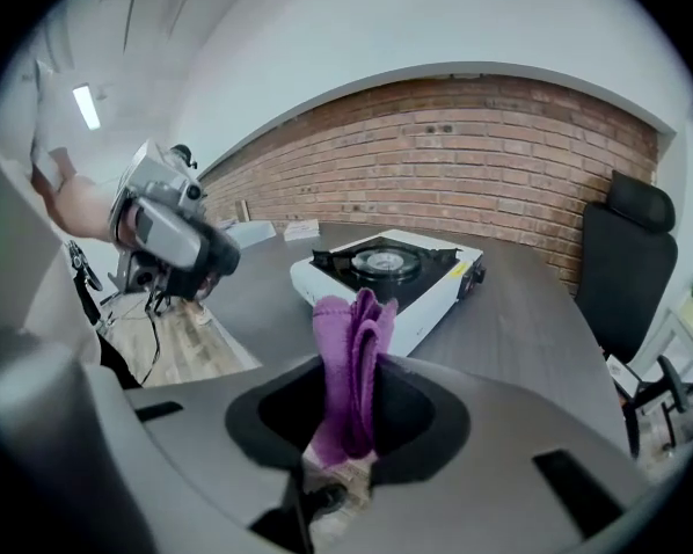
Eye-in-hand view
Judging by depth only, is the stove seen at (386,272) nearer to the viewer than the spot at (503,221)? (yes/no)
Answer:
yes
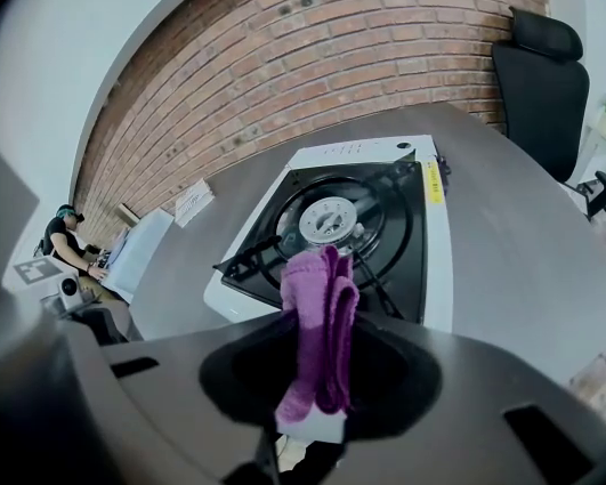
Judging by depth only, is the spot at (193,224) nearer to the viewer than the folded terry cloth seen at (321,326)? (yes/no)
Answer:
no
